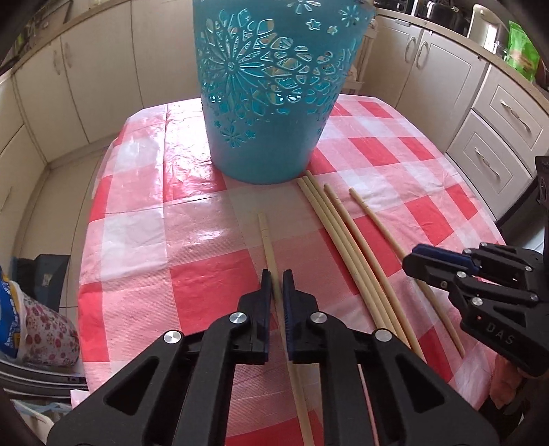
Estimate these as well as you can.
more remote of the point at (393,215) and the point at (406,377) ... the point at (393,215)
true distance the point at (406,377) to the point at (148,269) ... 15.1cm
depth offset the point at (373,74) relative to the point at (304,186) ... 60.8cm
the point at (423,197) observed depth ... 20.2cm
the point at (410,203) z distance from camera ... 19.1cm
